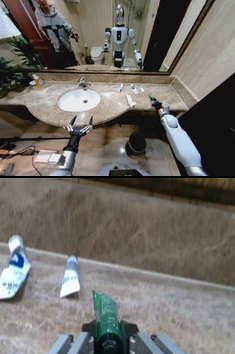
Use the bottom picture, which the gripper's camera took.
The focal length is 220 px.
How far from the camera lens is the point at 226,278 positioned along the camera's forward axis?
0.507 meters

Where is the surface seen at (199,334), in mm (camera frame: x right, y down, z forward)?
(119, 75, 336)

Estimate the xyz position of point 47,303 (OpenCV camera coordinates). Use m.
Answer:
(-0.105, 0.042, 0.324)

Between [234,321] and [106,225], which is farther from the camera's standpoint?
[106,225]

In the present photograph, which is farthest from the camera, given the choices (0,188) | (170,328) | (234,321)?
(0,188)

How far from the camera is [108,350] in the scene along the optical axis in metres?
0.182

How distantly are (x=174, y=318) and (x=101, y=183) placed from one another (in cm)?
24.6

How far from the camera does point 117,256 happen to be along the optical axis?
49.0cm

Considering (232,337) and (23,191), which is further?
(23,191)

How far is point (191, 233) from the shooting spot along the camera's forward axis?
48.3 cm

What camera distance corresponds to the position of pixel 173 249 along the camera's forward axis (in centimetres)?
48.9

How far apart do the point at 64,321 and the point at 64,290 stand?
0.211ft

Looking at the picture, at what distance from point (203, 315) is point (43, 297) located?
26.5 cm

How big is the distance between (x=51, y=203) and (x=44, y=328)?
25.0 centimetres

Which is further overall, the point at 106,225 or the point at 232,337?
the point at 106,225

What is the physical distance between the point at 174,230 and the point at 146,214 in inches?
2.60

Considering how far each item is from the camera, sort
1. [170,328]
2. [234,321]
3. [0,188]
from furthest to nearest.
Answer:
[0,188] → [234,321] → [170,328]

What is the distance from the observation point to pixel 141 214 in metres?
0.470

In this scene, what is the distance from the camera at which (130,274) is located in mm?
469

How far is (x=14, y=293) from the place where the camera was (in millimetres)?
311

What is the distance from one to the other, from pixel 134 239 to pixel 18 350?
30.8 centimetres

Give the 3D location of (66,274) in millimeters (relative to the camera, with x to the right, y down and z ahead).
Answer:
(-91, 11, 386)

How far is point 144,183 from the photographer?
0.451 meters
